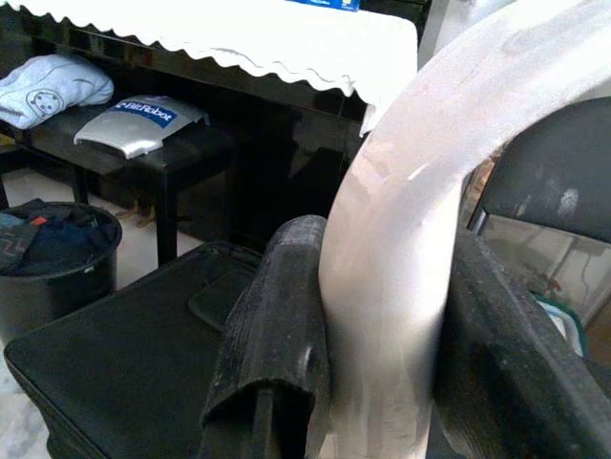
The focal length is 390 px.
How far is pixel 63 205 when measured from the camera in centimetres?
89.0

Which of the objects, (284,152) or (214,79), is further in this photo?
(284,152)

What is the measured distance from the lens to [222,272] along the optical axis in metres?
0.853

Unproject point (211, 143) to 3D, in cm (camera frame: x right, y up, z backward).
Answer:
(-21.6, 17.7, -87.1)

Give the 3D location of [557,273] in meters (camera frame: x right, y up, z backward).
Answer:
(0.659, -0.136, -1.021)

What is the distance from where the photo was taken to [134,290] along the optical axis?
0.766 m

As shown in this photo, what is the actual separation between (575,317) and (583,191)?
1.681 feet

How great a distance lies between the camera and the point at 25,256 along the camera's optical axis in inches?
30.04

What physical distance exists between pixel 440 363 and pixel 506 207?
1.884 ft

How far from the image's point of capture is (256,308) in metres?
0.063

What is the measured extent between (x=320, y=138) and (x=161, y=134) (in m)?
0.340

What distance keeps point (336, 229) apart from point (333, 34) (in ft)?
2.045

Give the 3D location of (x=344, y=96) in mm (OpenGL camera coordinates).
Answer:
(59, 206, -632)

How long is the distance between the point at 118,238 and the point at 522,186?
786 mm

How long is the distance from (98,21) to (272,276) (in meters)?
0.898

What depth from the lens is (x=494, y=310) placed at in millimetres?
60

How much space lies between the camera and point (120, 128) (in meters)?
0.779

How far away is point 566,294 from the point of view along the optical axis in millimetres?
1022

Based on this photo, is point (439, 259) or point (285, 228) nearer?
point (439, 259)

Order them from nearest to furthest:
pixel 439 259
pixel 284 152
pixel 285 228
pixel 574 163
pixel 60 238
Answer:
pixel 439 259, pixel 285 228, pixel 574 163, pixel 60 238, pixel 284 152

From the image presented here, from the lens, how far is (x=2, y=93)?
2.681ft

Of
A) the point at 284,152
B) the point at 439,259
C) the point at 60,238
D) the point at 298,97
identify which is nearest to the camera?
the point at 439,259

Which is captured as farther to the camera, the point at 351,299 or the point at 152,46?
the point at 152,46
